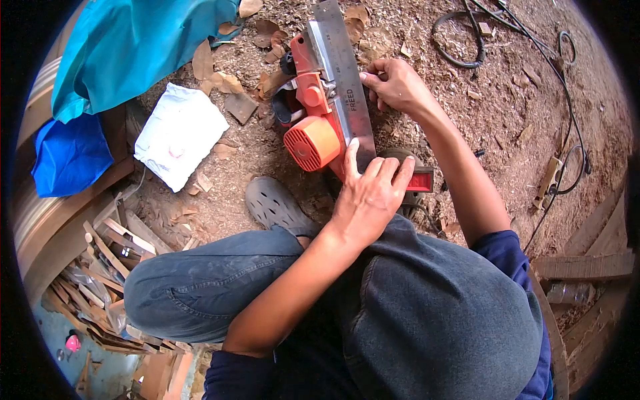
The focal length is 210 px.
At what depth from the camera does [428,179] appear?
0.286m

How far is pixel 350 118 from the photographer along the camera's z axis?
0.280 metres

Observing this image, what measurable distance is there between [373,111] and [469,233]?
0.273m

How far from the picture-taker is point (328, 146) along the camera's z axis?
28.3 cm

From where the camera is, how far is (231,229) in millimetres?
594

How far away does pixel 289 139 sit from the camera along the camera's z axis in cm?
27.8

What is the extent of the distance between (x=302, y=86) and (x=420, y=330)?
298 mm

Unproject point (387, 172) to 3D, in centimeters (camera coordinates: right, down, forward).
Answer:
(8.0, -3.7, 26.4)

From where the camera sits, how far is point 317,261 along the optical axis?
25.3cm

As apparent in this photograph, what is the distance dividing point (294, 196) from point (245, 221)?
0.628ft

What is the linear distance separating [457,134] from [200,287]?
44.0cm

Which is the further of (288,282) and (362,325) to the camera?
(288,282)

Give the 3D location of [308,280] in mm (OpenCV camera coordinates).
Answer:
(-24, 103, 248)

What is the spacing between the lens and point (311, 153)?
0.276 m

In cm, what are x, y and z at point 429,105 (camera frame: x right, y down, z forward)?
(14.1, -13.0, 23.7)

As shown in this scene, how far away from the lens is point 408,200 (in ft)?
1.306

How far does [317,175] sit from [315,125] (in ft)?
0.598

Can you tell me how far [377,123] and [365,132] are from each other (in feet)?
0.306

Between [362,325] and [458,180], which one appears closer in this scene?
[362,325]

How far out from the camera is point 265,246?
388 millimetres
